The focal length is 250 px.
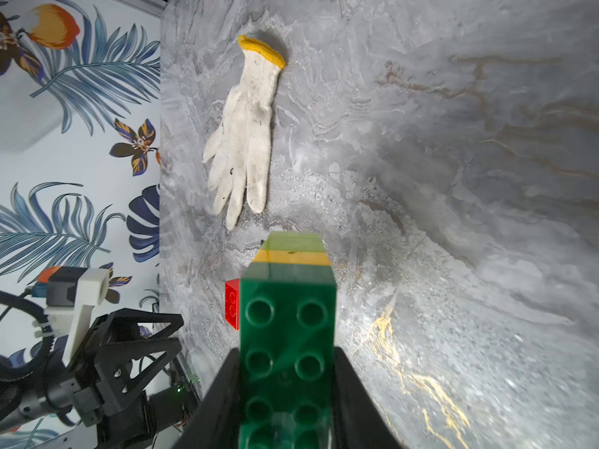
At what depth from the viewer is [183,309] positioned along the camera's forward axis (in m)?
0.508

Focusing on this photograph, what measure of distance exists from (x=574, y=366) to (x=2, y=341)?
0.867m

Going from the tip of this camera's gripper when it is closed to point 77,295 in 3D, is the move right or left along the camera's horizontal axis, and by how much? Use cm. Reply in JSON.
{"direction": "left", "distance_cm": 22.5}

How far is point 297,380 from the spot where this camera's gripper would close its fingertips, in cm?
1.5

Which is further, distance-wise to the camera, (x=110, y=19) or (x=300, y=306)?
(x=110, y=19)

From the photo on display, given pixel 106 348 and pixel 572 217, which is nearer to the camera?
pixel 572 217

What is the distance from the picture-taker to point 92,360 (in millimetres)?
255

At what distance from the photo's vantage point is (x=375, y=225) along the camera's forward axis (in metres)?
0.183

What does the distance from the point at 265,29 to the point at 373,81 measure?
0.516 ft

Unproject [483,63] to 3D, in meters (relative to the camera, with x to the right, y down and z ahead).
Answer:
(0.095, -0.078, 0.134)

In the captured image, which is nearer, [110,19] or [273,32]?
[273,32]

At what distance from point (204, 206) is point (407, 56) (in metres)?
0.335

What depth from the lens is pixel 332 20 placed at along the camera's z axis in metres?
0.200

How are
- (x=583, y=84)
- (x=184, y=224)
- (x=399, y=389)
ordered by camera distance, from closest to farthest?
(x=583, y=84) < (x=399, y=389) < (x=184, y=224)

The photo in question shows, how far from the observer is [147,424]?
1.492 feet

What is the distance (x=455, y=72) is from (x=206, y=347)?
1.503 feet

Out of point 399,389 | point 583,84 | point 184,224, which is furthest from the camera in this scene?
point 184,224

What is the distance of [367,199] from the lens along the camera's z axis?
0.187 meters

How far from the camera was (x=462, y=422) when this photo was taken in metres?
0.150

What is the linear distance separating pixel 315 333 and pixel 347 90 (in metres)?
0.174

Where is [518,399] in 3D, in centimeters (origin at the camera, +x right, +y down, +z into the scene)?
(10.9, 8.1, 13.2)

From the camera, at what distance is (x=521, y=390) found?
0.429ft

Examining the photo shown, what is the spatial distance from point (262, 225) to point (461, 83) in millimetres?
210

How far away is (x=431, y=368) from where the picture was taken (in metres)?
0.160

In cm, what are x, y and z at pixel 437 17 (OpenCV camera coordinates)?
(8.0, -11.2, 14.7)

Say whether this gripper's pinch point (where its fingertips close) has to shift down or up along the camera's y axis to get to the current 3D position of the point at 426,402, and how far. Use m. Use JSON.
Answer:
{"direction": "down", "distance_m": 0.056}

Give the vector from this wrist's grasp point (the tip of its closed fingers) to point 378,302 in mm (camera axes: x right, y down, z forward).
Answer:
(60, 3, 88)
